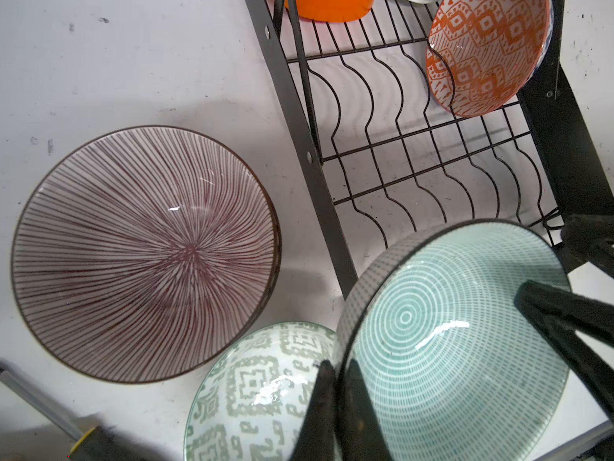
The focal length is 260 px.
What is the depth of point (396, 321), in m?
0.143
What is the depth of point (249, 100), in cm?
24.4
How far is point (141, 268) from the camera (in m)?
0.161
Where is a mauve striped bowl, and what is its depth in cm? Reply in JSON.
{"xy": [143, 252], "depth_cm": 16.2}
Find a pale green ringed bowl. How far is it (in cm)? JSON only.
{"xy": [450, 337], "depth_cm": 14.7}
